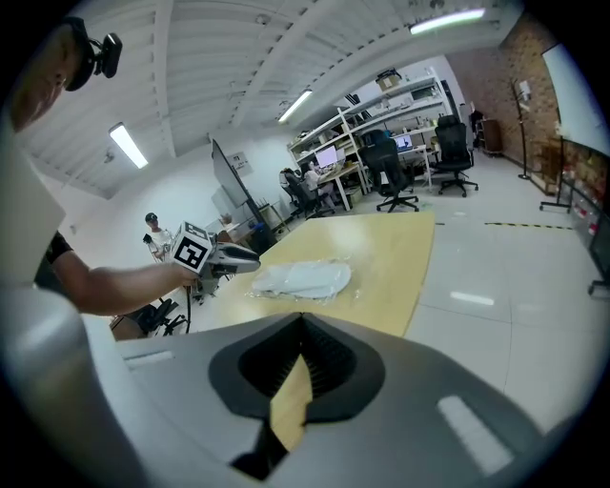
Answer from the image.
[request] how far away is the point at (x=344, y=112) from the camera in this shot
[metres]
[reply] About 2.284 metres from the camera.
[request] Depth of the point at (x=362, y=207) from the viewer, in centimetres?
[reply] That's 253.1 centimetres.
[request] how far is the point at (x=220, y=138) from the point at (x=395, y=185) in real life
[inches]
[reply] Roughly 141.7 inches in a straight line.
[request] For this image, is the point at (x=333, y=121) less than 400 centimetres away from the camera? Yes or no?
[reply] Yes.
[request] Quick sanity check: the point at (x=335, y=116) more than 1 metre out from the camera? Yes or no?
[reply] Yes.
